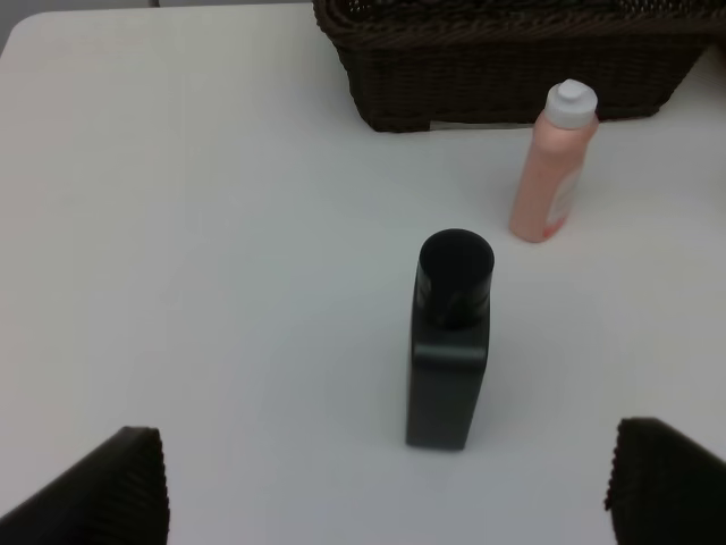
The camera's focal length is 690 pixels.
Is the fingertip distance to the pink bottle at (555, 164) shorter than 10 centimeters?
no
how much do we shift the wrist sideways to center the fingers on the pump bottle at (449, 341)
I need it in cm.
right by 3.2 centimeters
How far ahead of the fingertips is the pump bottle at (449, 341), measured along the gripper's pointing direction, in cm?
roughly 15.7 centimeters
